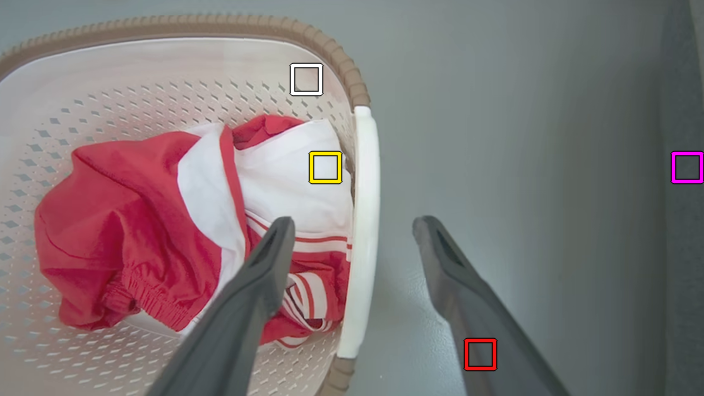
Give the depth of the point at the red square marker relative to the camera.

About 6.7 cm.

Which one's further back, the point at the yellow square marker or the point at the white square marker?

My answer is the point at the yellow square marker.

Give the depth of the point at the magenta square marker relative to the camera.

It's roughly 18.5 cm from the lens.

